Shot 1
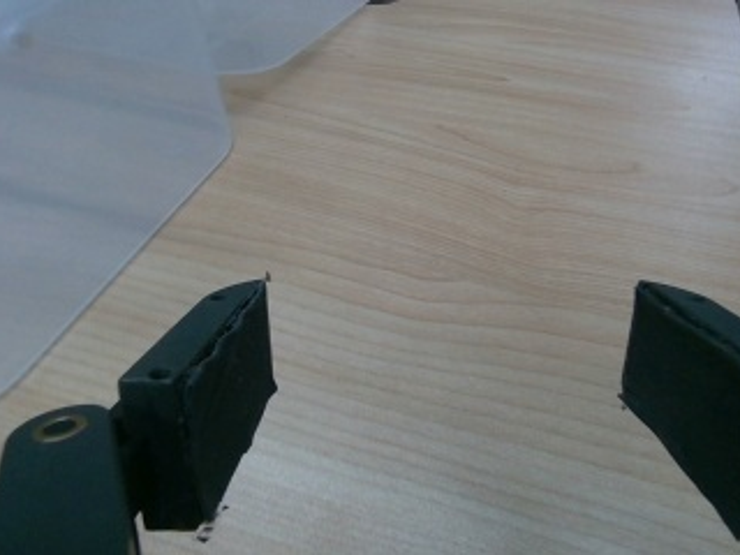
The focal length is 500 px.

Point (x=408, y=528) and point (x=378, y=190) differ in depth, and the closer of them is point (x=408, y=528).
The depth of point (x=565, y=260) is nineteen centimetres.
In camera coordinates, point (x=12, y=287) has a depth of nineteen centimetres.
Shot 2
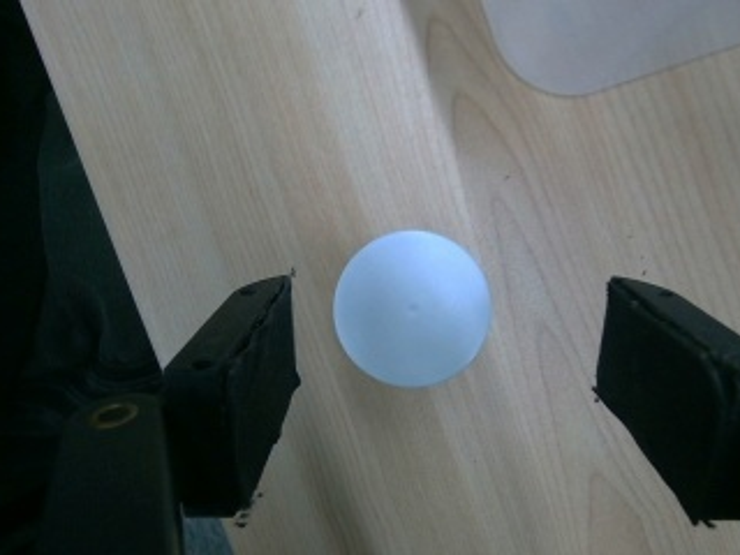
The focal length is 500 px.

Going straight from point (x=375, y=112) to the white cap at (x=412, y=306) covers eight centimetres.
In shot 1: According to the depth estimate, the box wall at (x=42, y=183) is twenty-three centimetres from the camera.
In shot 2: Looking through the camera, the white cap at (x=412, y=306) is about thirteen centimetres away.
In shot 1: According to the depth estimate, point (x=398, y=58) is thirty centimetres from the camera.
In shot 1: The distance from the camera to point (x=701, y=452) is seven centimetres.
